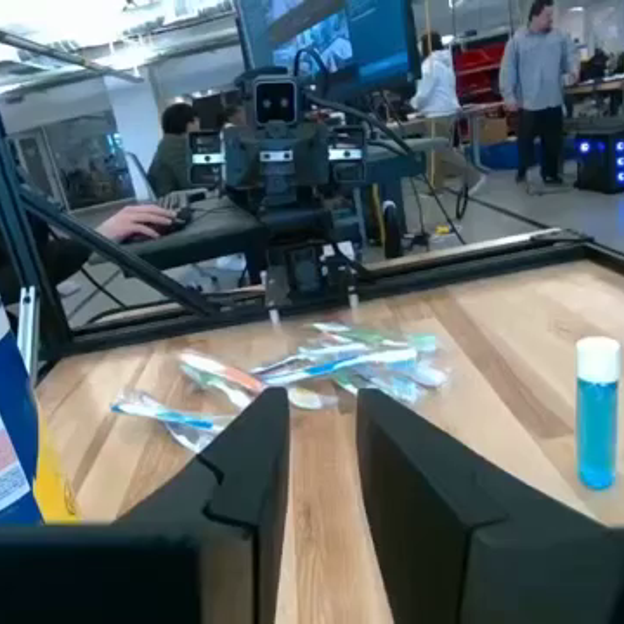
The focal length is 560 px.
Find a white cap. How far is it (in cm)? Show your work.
Pixel: (598, 349)
Edges: (598, 337), (598, 382)
Size in the image = 382 - 337 = 45 px
Real size: about 2.6 cm
Distance = focal length * real size / size in the image = 560 * 2.6 / 45 = 32.4 cm
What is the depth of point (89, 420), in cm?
57.6
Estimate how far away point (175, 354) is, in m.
0.707
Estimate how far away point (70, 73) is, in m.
4.631
